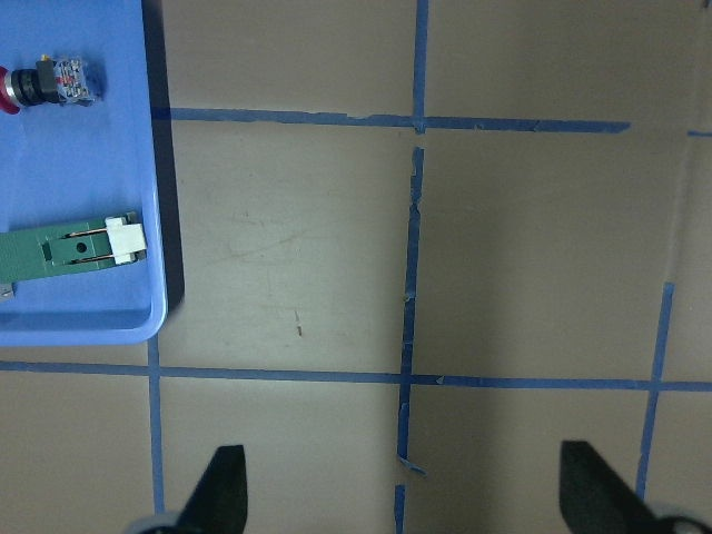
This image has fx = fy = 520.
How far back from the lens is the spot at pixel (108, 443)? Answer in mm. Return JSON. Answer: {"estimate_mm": 509}
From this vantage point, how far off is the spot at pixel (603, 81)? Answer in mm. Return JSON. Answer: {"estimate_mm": 446}
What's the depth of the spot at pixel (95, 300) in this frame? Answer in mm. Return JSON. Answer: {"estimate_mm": 479}
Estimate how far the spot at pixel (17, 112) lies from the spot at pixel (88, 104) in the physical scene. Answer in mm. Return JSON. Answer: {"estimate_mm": 59}
